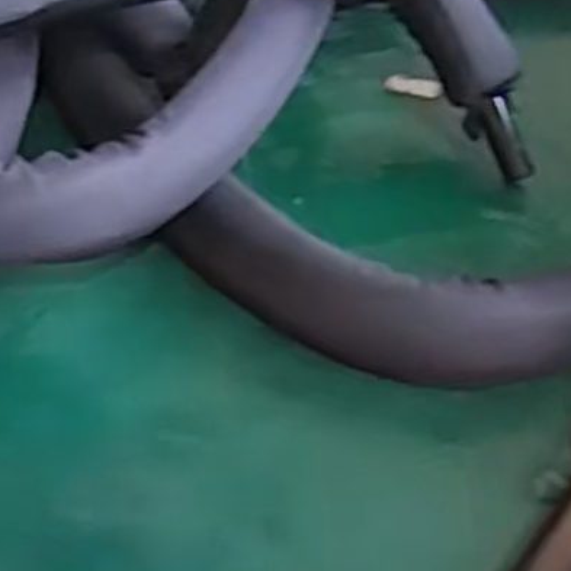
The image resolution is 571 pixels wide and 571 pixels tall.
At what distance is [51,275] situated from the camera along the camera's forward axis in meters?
0.53

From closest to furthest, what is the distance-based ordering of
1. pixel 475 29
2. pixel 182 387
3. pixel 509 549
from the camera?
pixel 509 549, pixel 182 387, pixel 475 29

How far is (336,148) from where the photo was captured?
616 mm

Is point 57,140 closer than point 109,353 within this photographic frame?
No

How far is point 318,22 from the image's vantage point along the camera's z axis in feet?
1.98

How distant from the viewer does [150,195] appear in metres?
0.48

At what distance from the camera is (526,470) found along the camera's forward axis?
0.46 metres

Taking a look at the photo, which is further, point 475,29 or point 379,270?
point 475,29

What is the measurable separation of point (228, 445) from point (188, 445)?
0.058 ft

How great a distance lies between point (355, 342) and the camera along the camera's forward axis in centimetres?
48.7

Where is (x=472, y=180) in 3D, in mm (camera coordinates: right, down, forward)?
(101, -57, 602)

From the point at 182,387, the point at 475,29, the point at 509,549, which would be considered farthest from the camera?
the point at 475,29

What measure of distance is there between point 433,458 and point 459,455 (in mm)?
11

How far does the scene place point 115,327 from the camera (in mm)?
504

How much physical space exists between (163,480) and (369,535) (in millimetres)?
88

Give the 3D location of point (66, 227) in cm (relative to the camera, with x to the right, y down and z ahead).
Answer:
(-9.6, -2.5, 46.7)

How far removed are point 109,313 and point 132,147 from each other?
8.4 cm

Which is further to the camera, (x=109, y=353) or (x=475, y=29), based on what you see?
(x=475, y=29)

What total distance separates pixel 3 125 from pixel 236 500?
0.808 ft

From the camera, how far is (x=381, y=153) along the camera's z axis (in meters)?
0.61

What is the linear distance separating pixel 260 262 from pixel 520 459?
0.465 feet

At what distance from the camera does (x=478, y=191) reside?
597 millimetres

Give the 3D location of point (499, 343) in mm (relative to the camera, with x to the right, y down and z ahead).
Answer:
(91, 25, 476)
